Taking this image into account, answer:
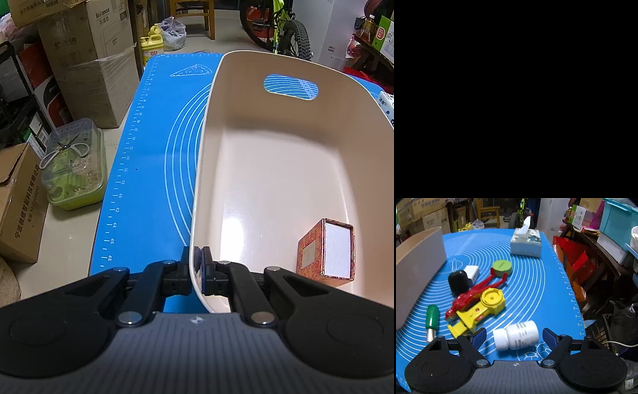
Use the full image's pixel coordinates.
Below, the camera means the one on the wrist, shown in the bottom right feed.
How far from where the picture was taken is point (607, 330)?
38.8 centimetres

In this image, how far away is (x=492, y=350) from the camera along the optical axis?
0.163 metres

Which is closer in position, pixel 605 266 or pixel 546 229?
pixel 605 266

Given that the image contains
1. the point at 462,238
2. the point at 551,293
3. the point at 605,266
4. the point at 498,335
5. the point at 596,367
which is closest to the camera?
the point at 596,367

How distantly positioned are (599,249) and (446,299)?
76.4 centimetres

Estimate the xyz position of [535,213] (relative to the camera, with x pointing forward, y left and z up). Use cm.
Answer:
(152.4, -33.9, 163.0)

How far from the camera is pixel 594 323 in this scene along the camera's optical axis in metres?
0.489

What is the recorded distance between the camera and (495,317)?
0.199 meters

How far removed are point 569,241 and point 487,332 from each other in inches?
39.97

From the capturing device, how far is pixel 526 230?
263 millimetres

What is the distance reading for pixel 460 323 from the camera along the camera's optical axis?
0.172 m

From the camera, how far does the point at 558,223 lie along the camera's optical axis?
107.0 cm

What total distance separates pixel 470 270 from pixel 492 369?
236mm

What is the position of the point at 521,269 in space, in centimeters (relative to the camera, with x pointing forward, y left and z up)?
(28.3, -1.4, 9.1)

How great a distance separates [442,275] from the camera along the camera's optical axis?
25.7 centimetres

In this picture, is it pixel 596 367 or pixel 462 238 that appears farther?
pixel 462 238

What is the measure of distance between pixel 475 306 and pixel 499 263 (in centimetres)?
13.0
